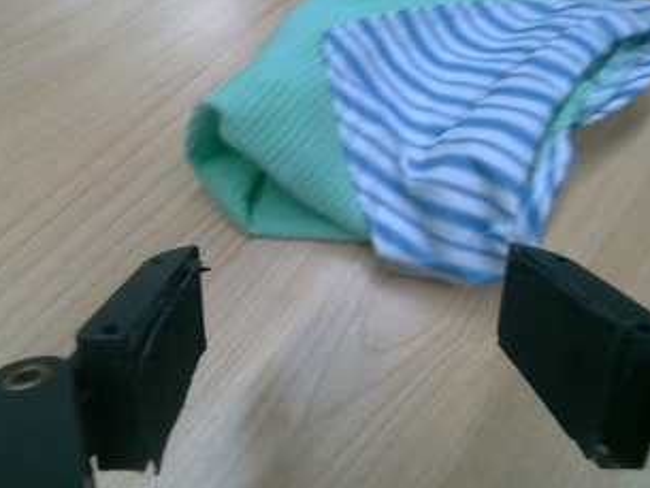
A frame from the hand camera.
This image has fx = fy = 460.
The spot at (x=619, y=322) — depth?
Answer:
roughly 70 millimetres
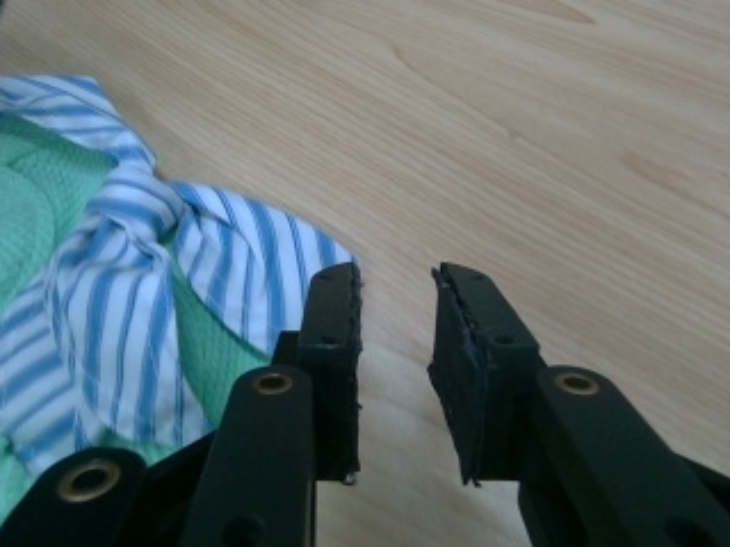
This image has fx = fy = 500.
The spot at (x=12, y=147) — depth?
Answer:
roughly 141 millimetres
